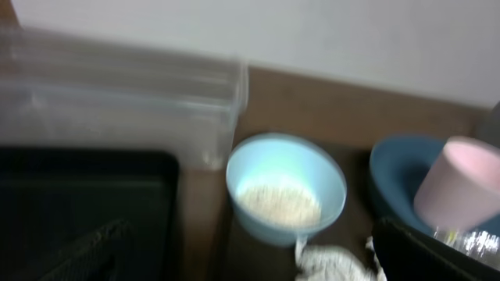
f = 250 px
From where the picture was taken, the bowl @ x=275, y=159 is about 30.4 cm away.
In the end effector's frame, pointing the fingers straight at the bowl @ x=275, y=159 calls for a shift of 2.8 cm to the right and 8.2 cm down.
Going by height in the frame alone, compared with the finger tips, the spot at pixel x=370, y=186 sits higher.
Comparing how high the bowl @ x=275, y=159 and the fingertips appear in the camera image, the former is higher.
